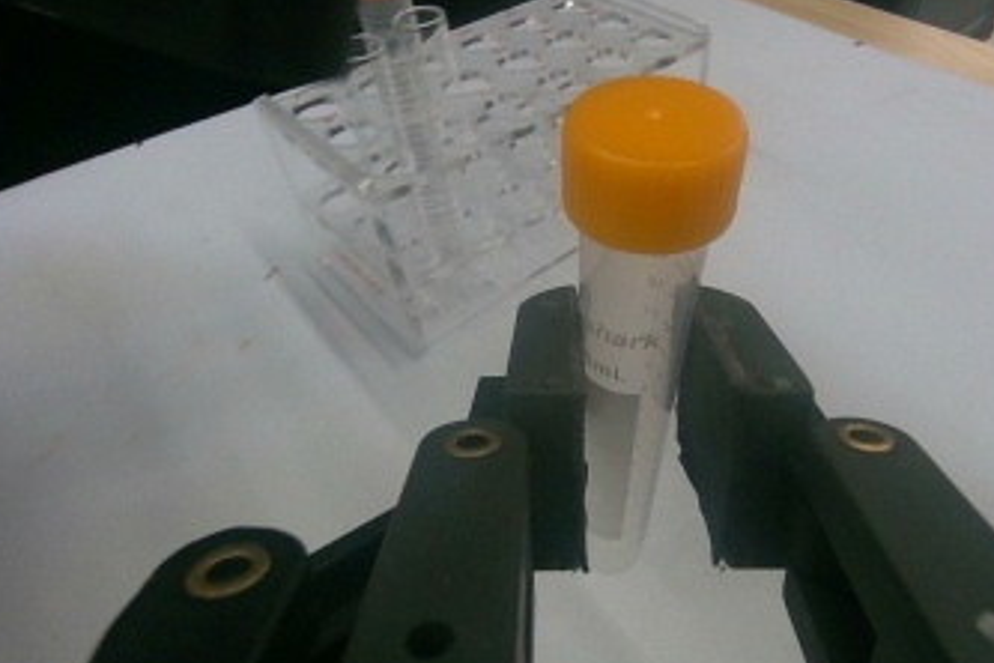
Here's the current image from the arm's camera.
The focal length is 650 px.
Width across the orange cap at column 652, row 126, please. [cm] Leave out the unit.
1.8
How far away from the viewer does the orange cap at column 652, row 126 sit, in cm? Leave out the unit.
6.5
